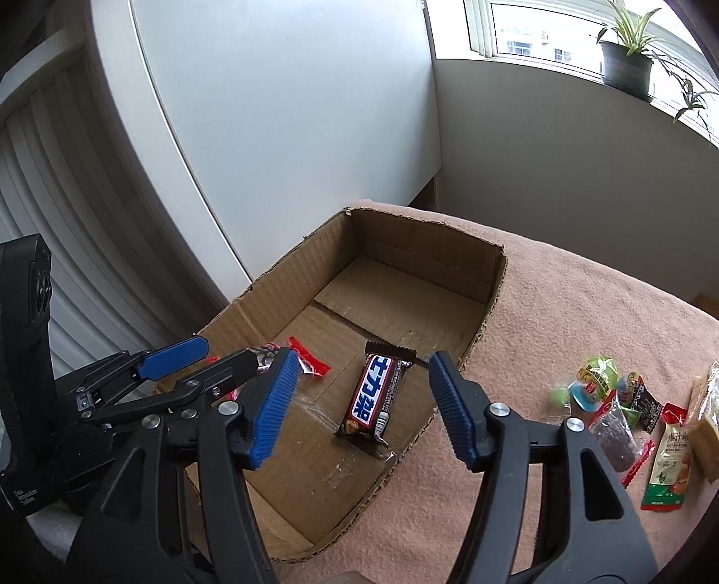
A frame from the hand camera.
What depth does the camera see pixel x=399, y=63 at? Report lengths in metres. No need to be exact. About 0.40 m from the camera.
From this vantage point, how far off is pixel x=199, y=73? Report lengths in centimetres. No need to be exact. Pixel x=199, y=73 sits about 16 cm away.
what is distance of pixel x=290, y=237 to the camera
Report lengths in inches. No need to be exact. Approximately 14 in.
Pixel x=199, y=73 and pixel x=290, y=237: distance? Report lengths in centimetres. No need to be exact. It comes to 23 cm.
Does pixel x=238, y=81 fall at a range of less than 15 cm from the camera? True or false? False.
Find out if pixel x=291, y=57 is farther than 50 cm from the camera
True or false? False.
